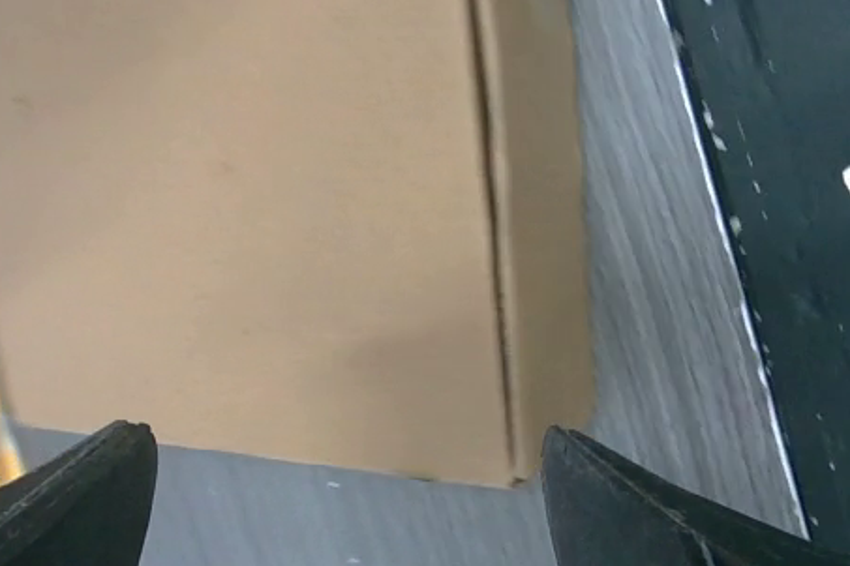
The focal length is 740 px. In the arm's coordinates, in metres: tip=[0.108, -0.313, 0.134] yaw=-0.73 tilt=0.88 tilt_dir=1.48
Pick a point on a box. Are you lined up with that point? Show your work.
Box: pixel (259, 134)
Going straight down, the gripper lands at: (476, 381)
Gap right in the picture ≈ -0.071 m
Gap up in the picture ≈ 0.066 m
Picture right, in the arm's axes = (cos(yaw), sin(yaw)) = (cos(-0.73), sin(-0.73)) = (0.745, -0.667)
Picture up, in the arm's axes = (-sin(yaw), cos(yaw)) = (0.667, 0.745)
Move = gap right × picture right + gap up × picture up = -0.071 × (0.745, -0.667) + 0.066 × (0.667, 0.745) = (-0.009, 0.097) m
New position = tip + move = (0.108, -0.313) + (-0.009, 0.097) = (0.099, -0.216) m
Length of the move = √((-0.009)² + 0.097²) = 0.097 m
Lined up (within 0.02 m)? 0.097 ≥ 0.02, so no
